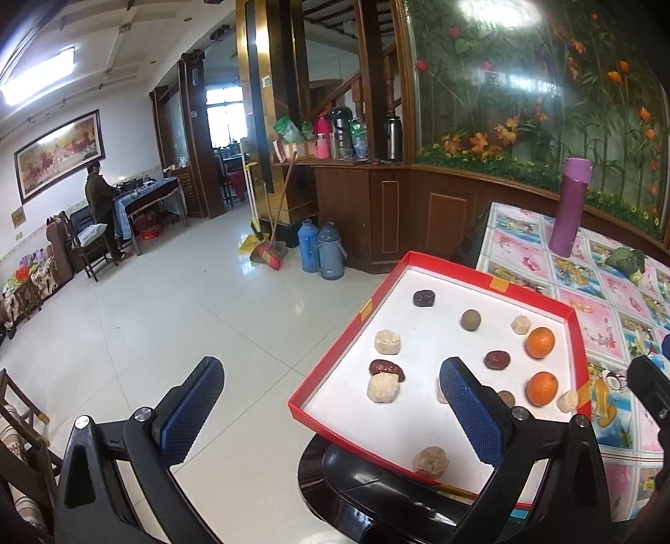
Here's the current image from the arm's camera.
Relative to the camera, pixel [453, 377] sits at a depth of 3.7 inches.
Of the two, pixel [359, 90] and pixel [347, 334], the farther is pixel [359, 90].
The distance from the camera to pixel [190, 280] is 75.9 inches.
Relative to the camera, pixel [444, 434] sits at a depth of 6.5 inches.
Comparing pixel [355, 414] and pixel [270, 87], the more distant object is pixel [270, 87].
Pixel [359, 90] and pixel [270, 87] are 26.6 inches apart.
